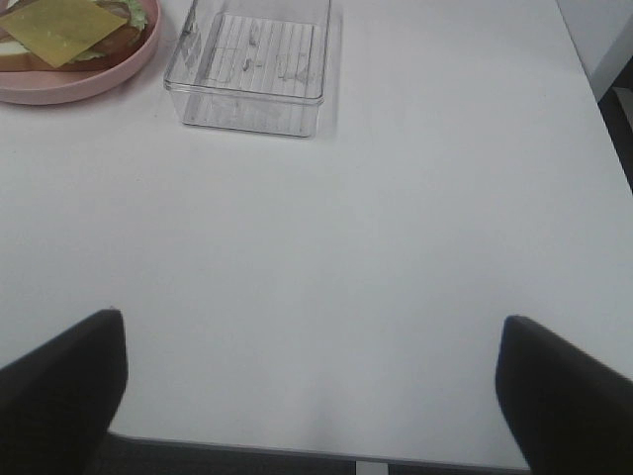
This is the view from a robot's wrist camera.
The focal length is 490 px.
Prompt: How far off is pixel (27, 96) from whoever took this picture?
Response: 42.2 cm

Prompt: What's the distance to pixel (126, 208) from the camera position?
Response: 38.7 cm

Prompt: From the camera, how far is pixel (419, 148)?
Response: 44.6 cm

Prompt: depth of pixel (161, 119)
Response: 44.3 cm

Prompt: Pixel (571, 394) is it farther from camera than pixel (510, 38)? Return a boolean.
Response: False

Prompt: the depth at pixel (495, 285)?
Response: 37.1 cm

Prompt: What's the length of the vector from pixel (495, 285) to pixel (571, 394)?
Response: 29.1 cm

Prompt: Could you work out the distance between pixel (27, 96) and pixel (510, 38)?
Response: 48.6 cm

